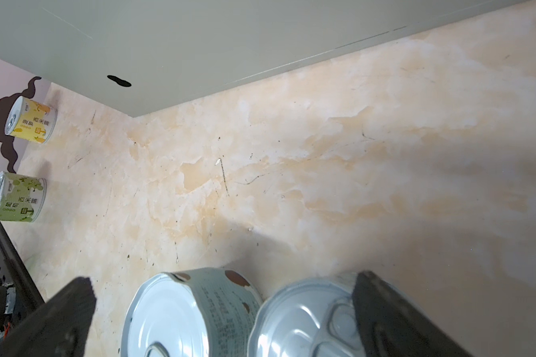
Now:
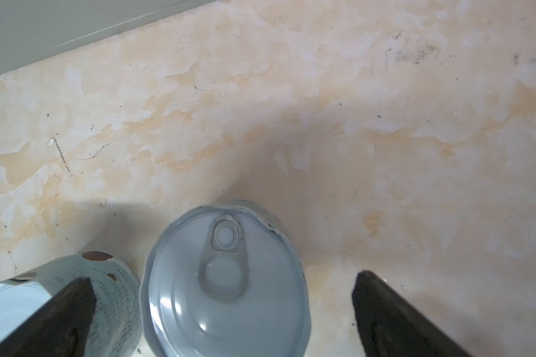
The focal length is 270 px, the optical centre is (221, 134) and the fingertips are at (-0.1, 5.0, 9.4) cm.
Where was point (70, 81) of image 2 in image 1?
[240, 111]
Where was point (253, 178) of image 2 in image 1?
[430, 263]
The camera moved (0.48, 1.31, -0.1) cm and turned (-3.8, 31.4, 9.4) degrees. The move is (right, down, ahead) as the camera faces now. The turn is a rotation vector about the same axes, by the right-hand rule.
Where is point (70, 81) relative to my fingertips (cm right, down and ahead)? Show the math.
Same point in image 1: (240, 111)
Lens distortion: small, but non-square pixels can throw off triangulation
Depth by eye ≈ 21.8 cm
Right of the camera ≈ -12.2 cm
Down from the camera ≈ -4.0 cm
From the fingertips = (right, down, depth) - fingertips = (-12.2, -4.0, 21.8) - (-0.1, 5.0, 9.4) = (-12.1, -9.0, 12.4) cm
Between the fingers? no
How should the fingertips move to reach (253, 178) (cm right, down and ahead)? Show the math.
Same point in image 1: (430, 263)
Lens distortion: small, but non-square pixels can throw off triangulation
Depth by eye ≈ 18.2 cm
Right of the camera ≈ 2.2 cm
Down from the camera ≈ 2.7 cm
From the fingertips = (right, down, depth) - fingertips = (2.2, 2.7, 18.2) - (-0.1, 5.0, 9.4) = (2.3, -2.3, 8.8) cm
Between the fingers? no
